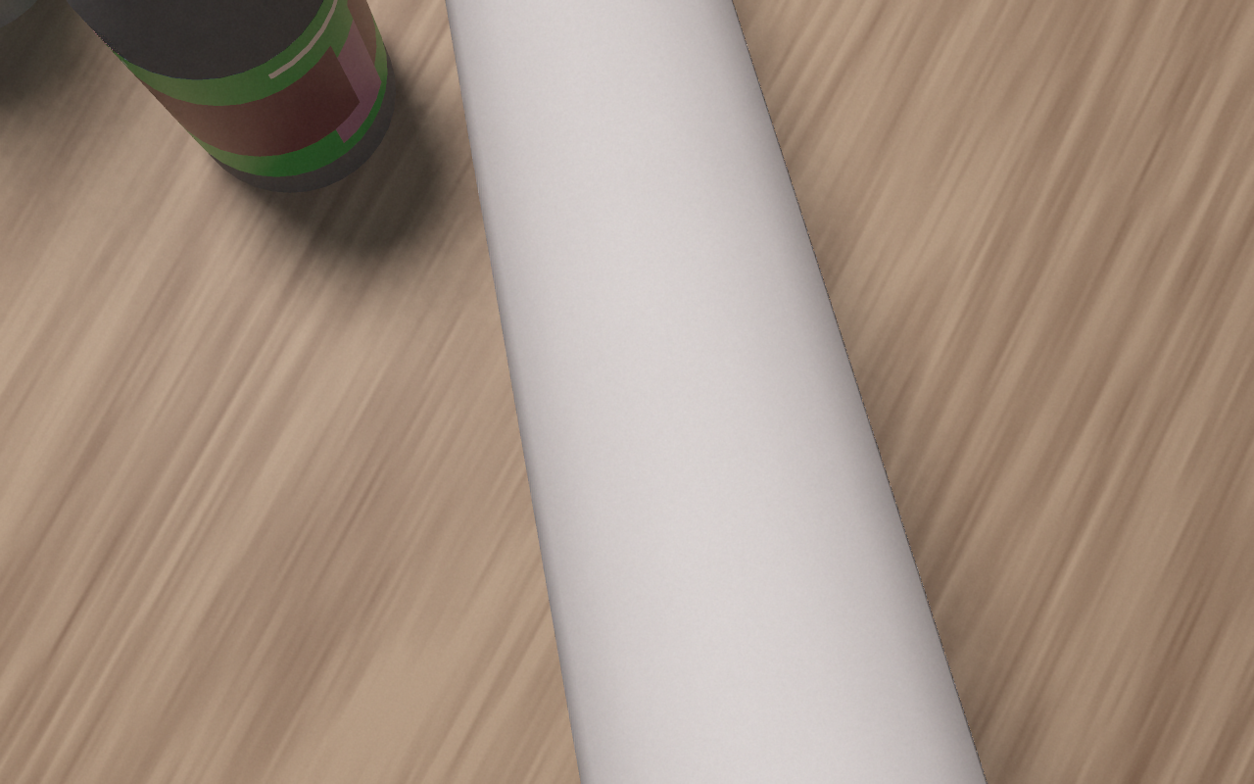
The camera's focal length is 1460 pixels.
The surface at x=250, y=178 lies at a distance from the surface at x=639, y=60 of about 0.196 m.
The camera sees the surface at x=639, y=60 at a depth of 0.187 m.
The actual distance between the surface at x=1070, y=611 and the surface at x=284, y=109 is close to 0.218 m.
Between the surface at x=1070, y=611 and the surface at x=284, y=109, the more distant from the lens is the surface at x=1070, y=611.
From the surface at x=661, y=56 to the surface at x=891, y=493 it is 0.064 m.
